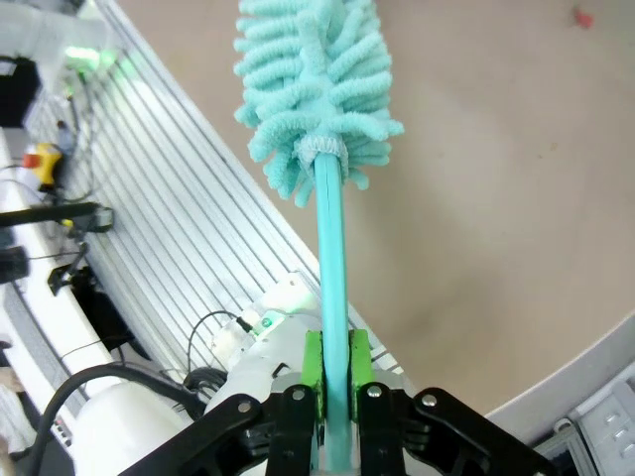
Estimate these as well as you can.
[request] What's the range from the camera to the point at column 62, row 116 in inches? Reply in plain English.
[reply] Roughly 26.4 in from the viewpoint.
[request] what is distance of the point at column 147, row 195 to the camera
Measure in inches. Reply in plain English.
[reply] It's roughly 25.2 in from the lens.
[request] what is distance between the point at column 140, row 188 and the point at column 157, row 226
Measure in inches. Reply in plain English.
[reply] It comes to 3.2 in.
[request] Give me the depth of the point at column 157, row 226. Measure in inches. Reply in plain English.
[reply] The point at column 157, row 226 sits about 25.4 in away.
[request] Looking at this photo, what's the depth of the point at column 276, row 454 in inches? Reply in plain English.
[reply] Maybe 3.0 in.
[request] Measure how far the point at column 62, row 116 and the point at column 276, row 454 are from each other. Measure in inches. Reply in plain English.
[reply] It comes to 35.1 in.
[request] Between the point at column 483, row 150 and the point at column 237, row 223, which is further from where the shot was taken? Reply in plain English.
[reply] The point at column 237, row 223 is the more distant one.
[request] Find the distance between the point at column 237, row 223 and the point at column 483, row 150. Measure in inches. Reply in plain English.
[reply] Best guess: 16.1 in.
